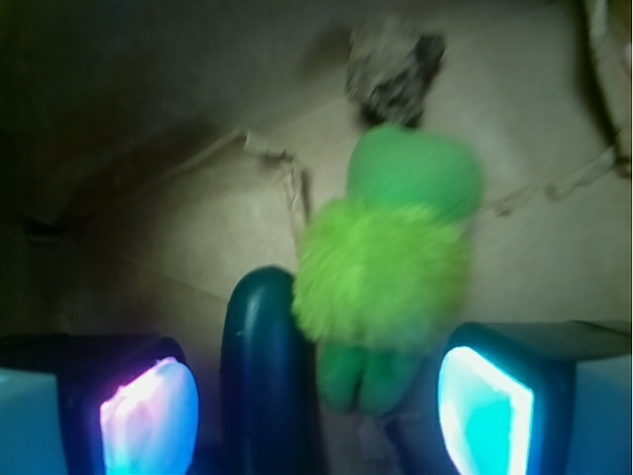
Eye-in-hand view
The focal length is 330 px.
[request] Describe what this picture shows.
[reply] Two glowing gripper fingers reach toward a green object with a fuzzy middle, with a dark rounded object beside it and a lumpy grey-brown one beyond it, on a dull tan surface.
[request] For this image, determine the depth of the fuzzy yellow-green plush toy at pixel (391, 271).
[reply] Around 2.8 in
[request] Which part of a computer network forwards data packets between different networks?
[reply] A router
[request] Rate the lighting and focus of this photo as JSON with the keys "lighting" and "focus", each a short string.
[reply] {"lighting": "dim and uneven", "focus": "blurry"}
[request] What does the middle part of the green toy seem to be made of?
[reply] It seems to be made of soft, fluffy fabric or fake fur.
[request] How far does the spot at pixel (114, 233) lie from the point of view of this shot?
[reply] Around 5.0 in
[request] What's the camera depth reading for the spot at pixel (561, 308)?
[reply] Around 3.8 in
